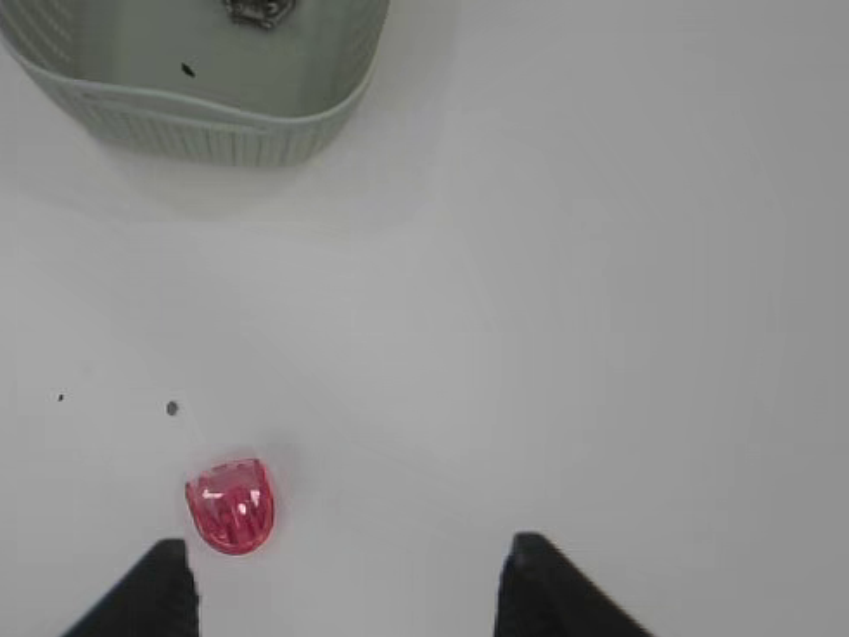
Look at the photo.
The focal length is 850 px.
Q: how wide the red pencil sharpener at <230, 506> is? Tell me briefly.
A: About 3.7 centimetres.
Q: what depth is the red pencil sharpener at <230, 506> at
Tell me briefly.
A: The camera is 37.9 centimetres from the red pencil sharpener at <230, 506>.
